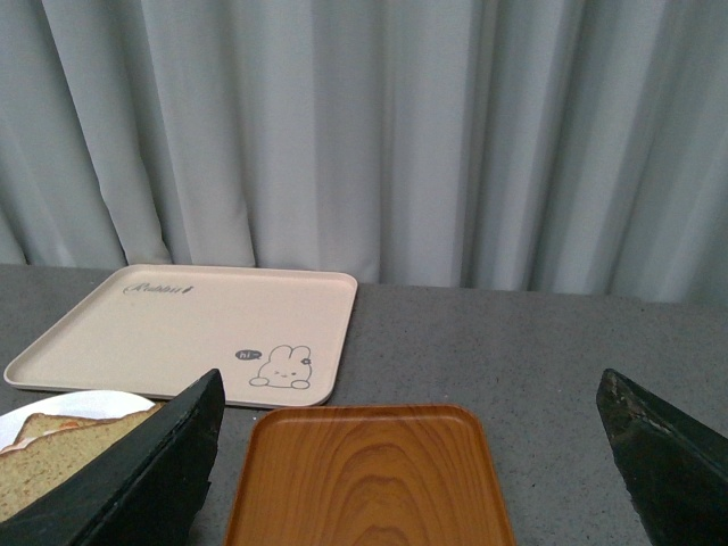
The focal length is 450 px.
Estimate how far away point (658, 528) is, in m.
0.082
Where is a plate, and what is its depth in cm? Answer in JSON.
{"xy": [94, 404], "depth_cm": 44.9}
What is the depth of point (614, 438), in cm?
9.3
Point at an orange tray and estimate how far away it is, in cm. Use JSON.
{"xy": [370, 474], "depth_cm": 40.6}
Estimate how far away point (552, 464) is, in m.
0.414
